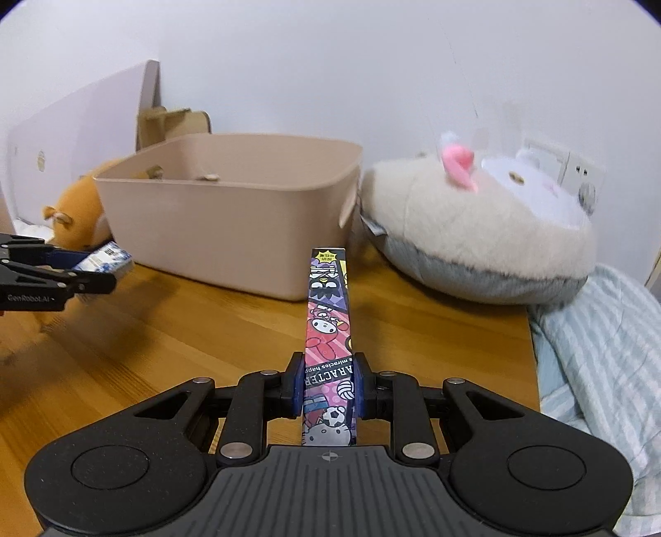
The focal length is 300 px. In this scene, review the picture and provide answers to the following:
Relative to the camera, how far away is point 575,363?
9.68 inches

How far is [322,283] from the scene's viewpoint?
15.7cm

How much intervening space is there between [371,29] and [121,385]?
1.917 feet

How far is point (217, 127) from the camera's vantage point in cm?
57.2

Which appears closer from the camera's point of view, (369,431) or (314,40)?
(369,431)

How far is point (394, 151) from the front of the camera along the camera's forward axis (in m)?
0.489

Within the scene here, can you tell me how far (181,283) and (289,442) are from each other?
21.0cm

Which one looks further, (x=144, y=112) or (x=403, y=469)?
(x=144, y=112)

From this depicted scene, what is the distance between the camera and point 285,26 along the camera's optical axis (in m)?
0.402

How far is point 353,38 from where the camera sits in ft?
1.273

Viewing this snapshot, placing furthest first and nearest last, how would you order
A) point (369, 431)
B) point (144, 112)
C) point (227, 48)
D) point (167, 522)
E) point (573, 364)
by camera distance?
point (144, 112) → point (227, 48) → point (573, 364) → point (369, 431) → point (167, 522)

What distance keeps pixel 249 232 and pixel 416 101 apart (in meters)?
0.383

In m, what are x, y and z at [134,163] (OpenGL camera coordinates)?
(-0.261, 0.170, -0.329)

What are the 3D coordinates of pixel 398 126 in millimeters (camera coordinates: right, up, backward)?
(117, 276, -461)

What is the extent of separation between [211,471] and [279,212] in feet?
0.638

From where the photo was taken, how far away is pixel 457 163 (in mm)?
229

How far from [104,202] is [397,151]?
453mm

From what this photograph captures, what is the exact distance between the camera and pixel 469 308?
0.303 m

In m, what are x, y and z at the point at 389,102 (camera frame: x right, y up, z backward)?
(0.101, 0.314, -0.441)

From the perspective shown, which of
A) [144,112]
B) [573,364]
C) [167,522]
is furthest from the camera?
[144,112]

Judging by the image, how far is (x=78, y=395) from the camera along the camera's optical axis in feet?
0.602

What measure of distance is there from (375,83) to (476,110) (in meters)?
0.174
